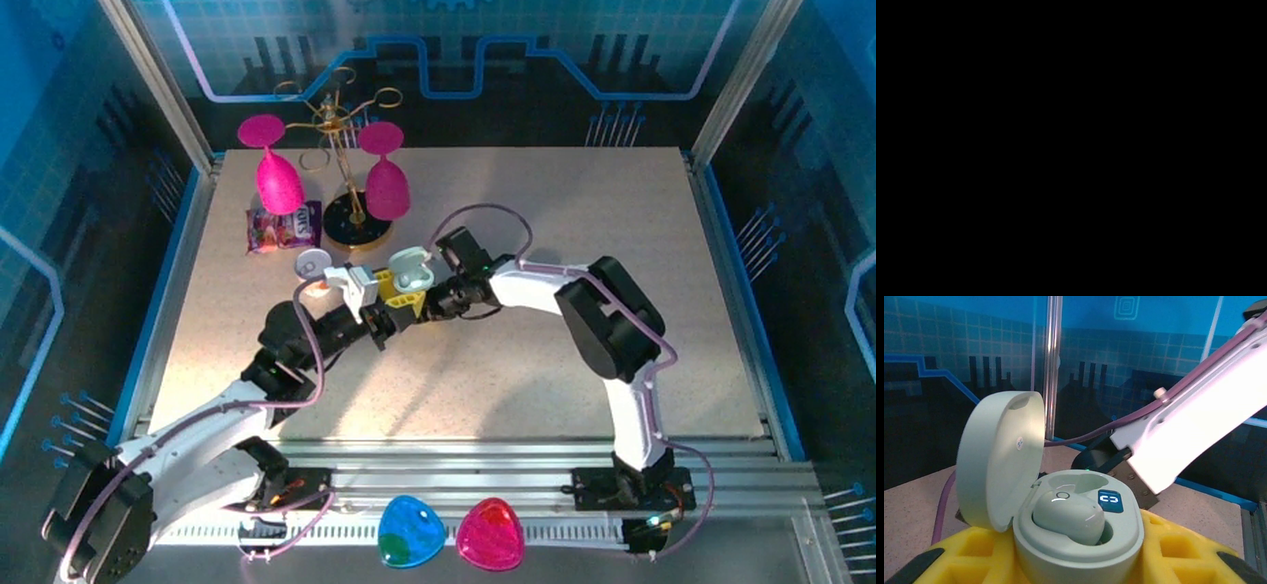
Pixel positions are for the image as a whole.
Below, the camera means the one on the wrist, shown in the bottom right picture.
Please tell me the depth of the mint charging case seen at (1081, 555) as seen from the camera. [cm] -> approximately 5.5 cm
Give me the width of the seated earbud seen at (1070, 517), please. [cm] -> approximately 1.2 cm
How long is the seated earbud seen at (1070, 517) in reality in cm? -> approximately 2.0 cm
